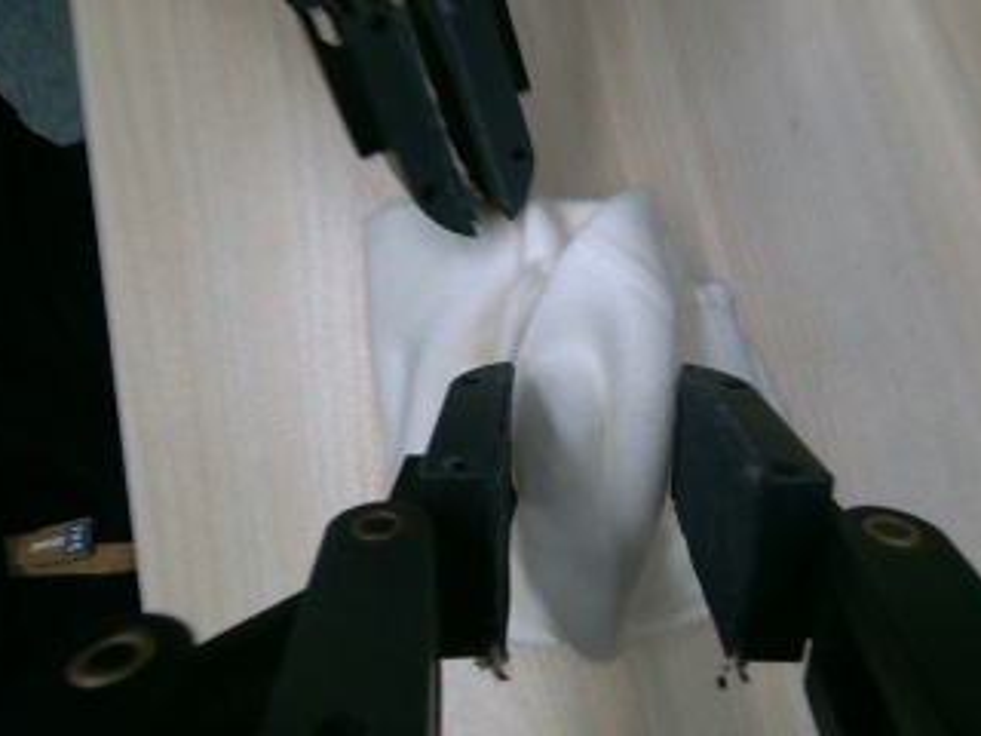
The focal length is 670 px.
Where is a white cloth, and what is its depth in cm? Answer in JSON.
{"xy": [565, 295], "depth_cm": 9.4}
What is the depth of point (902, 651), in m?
0.053
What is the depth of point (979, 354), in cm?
13.8
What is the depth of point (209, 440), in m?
0.154
